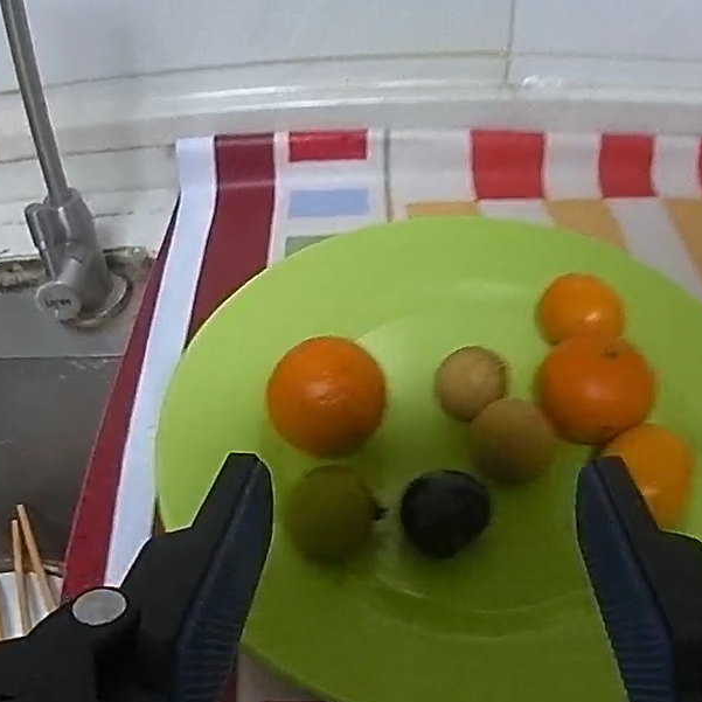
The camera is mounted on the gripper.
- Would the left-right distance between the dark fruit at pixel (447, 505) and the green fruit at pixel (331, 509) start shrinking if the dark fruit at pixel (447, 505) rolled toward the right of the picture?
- no
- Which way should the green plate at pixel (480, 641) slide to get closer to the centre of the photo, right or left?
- left
